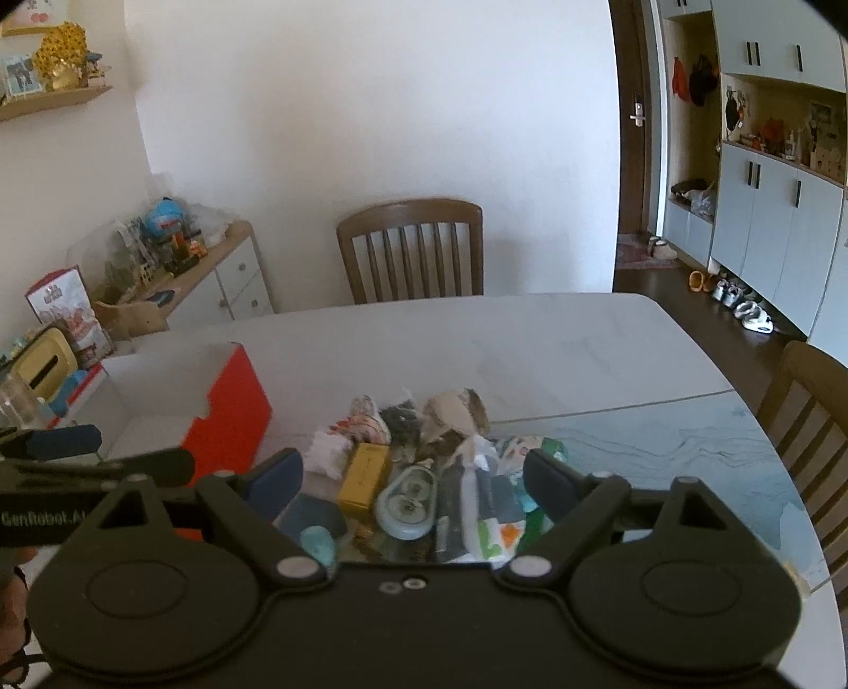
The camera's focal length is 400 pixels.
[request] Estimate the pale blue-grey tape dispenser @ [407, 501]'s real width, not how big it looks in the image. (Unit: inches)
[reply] 2.1
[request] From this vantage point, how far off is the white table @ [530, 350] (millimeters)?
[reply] 519
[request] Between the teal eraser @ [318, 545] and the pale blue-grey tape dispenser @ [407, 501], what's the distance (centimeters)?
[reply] 8.6
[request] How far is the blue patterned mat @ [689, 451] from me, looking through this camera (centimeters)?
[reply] 34.1
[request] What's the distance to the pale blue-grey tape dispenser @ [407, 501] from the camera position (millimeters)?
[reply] 327
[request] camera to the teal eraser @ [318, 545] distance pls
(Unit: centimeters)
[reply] 30.3
